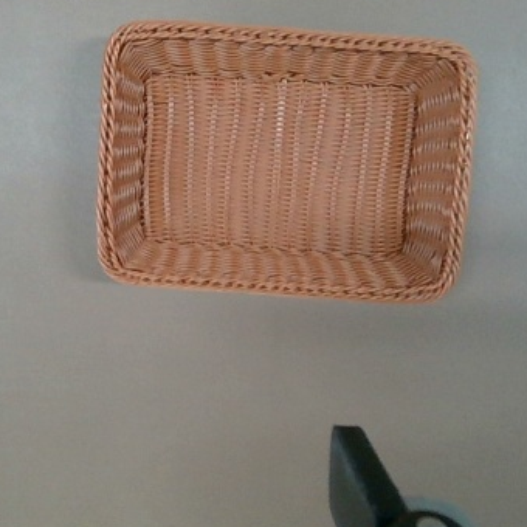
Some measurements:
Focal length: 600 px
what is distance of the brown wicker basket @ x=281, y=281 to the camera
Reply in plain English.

The brown wicker basket @ x=281, y=281 is at a depth of 23.0 in.

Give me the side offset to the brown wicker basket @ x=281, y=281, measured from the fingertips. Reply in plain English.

The arm's lateral step to align the jaws with the brown wicker basket @ x=281, y=281 is 3.8 in right.

